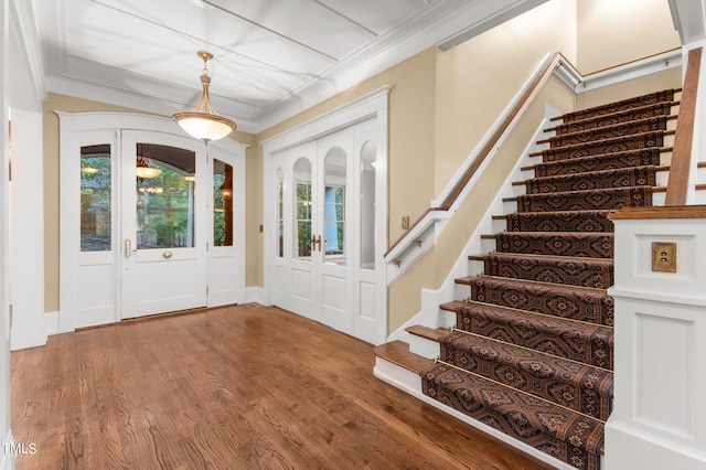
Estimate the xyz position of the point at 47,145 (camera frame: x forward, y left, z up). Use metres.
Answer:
(3.66, 3.33, 0.98)

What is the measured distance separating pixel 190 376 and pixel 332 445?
1444mm

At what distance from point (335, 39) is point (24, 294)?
12.9ft

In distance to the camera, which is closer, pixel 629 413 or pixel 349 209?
pixel 629 413

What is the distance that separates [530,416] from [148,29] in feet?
12.8

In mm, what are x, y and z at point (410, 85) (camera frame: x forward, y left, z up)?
(2918, -504, 1301)

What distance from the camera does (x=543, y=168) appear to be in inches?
138

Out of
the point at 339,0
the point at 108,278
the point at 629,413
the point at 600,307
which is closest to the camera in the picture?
the point at 629,413

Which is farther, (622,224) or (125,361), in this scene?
(125,361)

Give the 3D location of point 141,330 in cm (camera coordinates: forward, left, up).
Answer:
(385, 243, -110)

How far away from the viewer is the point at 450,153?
2.82 metres

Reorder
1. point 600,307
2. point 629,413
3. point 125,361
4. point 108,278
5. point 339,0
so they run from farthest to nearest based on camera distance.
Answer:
1. point 108,278
2. point 125,361
3. point 339,0
4. point 600,307
5. point 629,413

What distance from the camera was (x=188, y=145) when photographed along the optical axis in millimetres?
4633

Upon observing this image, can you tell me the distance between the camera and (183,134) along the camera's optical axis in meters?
4.59

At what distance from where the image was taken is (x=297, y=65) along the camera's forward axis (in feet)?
11.4

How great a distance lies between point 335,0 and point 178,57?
1.79 meters

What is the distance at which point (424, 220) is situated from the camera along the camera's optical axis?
2.62 metres

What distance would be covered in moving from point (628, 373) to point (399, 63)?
2.77 meters

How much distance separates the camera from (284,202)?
4.74 metres

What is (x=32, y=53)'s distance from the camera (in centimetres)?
280

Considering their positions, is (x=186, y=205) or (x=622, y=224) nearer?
(x=622, y=224)

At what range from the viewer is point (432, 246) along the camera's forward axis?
269 centimetres

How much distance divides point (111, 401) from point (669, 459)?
3.05m
